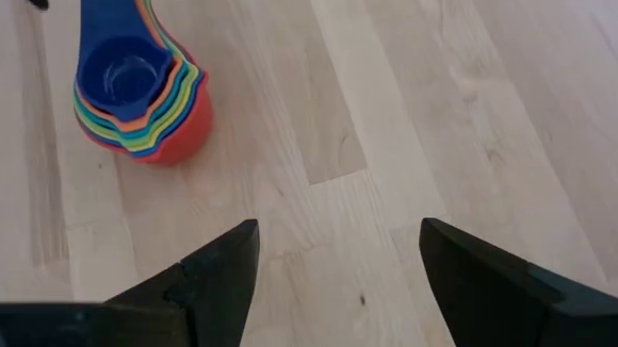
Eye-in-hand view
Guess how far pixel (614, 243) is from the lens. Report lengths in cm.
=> Its depth is about 26.0 centimetres.
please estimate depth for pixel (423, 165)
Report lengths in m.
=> That's 0.273 metres.
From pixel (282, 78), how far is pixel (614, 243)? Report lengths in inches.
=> That's roughly 11.2 inches.
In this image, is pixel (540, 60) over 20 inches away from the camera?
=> no
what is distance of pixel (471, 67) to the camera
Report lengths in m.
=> That's 0.295 metres.
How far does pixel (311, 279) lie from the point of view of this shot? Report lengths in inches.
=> I'd estimate 9.9 inches.
